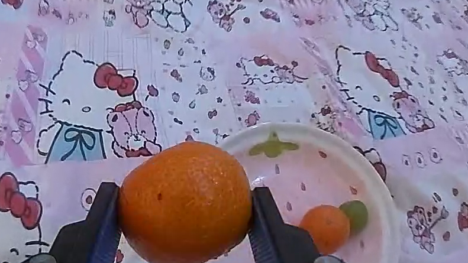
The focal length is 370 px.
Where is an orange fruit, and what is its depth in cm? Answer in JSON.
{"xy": [186, 207], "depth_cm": 9.5}
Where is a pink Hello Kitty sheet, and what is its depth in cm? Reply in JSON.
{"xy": [107, 31], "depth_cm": 39.6}
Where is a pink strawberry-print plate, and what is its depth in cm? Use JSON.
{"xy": [307, 167], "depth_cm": 33.4}
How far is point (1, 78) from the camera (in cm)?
31.4
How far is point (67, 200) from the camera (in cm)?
27.1
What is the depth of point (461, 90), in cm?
39.9
